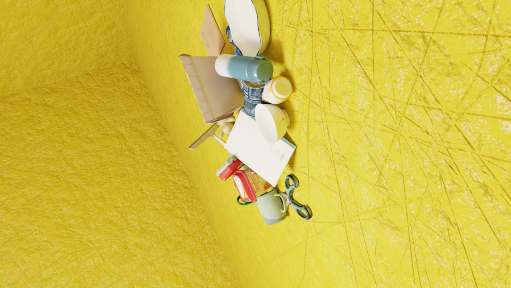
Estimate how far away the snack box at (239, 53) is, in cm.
111.1
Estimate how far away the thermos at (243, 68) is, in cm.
96.4
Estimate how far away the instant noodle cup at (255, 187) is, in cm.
124.4
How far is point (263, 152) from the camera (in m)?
1.075
